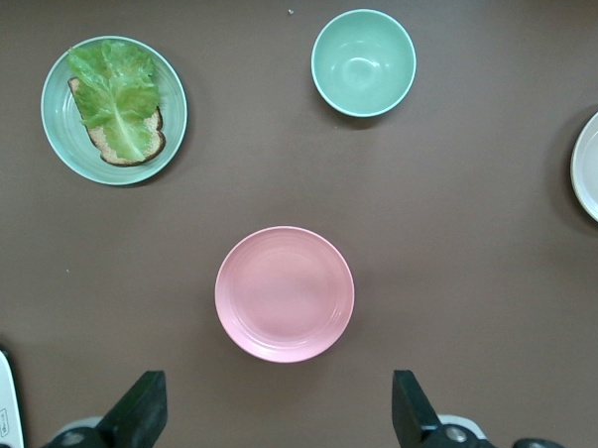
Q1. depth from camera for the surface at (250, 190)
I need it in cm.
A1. 55.7 centimeters.

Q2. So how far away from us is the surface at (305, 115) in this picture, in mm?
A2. 549 millimeters.

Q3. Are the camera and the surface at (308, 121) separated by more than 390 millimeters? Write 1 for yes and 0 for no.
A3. 1

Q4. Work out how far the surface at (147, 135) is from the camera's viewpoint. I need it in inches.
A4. 20.9 inches.

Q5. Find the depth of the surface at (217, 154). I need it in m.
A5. 0.554 meters.

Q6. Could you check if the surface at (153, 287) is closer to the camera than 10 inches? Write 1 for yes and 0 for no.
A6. 0

